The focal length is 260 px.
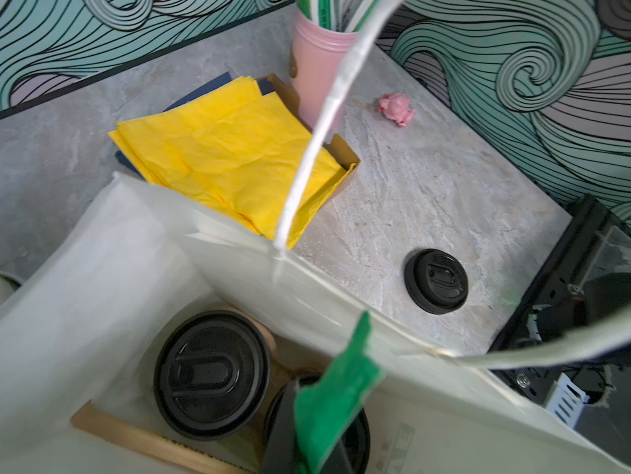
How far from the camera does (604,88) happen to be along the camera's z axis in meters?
0.473

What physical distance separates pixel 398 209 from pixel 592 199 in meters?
0.412

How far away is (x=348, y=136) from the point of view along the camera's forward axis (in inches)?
19.38

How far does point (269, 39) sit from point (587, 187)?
0.691 meters

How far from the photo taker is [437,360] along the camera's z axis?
0.366 feet

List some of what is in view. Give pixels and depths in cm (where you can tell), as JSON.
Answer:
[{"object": "green wrapped straw", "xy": [335, 394]}, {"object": "takeout coffee cup", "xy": [211, 374], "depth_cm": 19.2}]

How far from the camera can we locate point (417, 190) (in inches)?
18.70

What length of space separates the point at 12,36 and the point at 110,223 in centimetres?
51.5

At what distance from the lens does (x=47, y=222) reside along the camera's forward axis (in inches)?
13.02

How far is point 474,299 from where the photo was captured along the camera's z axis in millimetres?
416

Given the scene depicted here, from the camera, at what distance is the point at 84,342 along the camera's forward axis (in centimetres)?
11.7

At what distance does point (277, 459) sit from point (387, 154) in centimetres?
49.1

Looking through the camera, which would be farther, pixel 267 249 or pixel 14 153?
pixel 14 153

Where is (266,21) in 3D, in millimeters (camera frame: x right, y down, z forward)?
(-107, -430, 574)

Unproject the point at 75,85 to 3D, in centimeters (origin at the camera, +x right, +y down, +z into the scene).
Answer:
(-41.1, -24.3, 43.5)

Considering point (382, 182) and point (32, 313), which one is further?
point (382, 182)

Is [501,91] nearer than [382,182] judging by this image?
No

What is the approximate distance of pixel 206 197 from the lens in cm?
29.4
